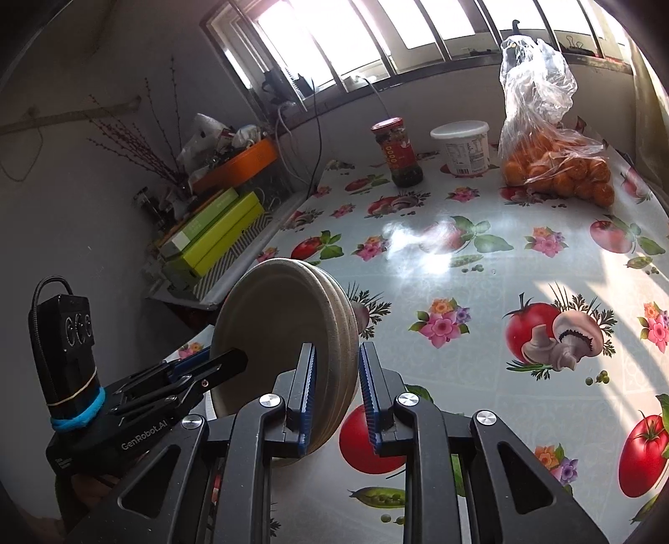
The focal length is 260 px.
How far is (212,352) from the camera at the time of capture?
0.19m

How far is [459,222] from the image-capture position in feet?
1.07

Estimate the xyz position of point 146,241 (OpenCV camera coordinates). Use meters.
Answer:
(-0.866, -0.199, 0.943)

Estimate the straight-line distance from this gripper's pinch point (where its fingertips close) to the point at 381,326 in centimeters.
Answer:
14.6

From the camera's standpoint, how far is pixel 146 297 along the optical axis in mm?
936

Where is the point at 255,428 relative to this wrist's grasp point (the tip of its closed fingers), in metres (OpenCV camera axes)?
(-0.024, 0.006, -0.064)

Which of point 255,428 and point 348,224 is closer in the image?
point 255,428

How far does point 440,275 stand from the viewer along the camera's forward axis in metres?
0.28

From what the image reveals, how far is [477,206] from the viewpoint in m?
0.33

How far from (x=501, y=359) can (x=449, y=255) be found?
0.15 m

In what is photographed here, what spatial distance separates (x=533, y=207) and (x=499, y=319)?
0.662ft

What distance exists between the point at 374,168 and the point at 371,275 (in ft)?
1.48

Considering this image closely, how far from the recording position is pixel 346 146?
645 millimetres

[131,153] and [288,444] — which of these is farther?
[131,153]

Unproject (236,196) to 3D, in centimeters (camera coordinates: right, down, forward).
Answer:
(-27.9, -25.2, 66.6)

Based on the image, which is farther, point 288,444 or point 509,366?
point 509,366

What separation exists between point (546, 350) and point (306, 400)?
0.667 ft

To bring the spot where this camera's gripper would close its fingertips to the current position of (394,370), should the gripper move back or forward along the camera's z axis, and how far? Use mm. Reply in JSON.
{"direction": "forward", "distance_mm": 93}

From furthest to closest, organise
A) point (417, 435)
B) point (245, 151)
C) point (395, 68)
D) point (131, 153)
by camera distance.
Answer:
point (131, 153)
point (245, 151)
point (395, 68)
point (417, 435)

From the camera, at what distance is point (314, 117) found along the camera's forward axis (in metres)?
0.61

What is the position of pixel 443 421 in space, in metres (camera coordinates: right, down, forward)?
(0.034, 0.042, 0.066)

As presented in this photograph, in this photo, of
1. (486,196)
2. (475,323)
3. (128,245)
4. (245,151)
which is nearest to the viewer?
(475,323)

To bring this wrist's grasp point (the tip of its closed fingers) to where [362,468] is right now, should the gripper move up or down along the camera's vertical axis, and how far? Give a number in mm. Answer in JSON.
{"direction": "down", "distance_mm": 110}

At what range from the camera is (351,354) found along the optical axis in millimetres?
118

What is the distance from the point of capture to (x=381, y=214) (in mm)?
438

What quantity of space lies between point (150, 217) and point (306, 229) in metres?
0.92

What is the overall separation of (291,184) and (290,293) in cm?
72.4
